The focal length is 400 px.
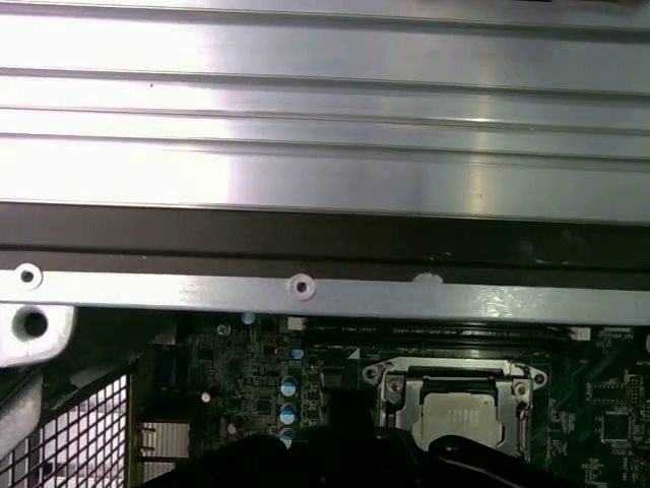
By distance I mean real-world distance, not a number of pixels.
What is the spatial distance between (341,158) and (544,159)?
0.418 feet

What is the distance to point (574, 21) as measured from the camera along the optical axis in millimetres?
245

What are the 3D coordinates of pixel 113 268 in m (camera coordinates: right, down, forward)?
(-0.039, 0.004, 0.074)

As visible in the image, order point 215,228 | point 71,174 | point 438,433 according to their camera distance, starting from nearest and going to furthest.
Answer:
point 215,228, point 438,433, point 71,174

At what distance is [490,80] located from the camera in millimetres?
245

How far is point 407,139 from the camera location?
0.247m

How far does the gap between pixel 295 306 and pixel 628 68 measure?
286 mm

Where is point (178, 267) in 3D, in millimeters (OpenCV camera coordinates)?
(-27, 3, 74)

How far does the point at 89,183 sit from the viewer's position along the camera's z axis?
23.8 centimetres

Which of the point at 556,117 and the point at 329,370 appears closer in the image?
the point at 329,370

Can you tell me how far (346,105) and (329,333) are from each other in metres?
0.136

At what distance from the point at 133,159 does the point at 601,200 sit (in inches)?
11.38

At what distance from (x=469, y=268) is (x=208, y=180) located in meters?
0.198

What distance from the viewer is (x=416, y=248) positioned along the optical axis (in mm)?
73

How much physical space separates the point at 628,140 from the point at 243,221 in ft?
0.912

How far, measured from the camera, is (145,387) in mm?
202

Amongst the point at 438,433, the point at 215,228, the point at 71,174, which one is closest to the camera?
the point at 215,228

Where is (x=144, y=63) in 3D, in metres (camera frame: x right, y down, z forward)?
(-0.107, -0.111, 0.238)

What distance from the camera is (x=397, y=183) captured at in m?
0.249

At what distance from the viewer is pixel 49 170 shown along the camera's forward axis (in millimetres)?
238

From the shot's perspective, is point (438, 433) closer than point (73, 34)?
Yes

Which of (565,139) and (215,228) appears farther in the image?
(565,139)

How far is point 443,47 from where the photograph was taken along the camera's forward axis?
0.800ft
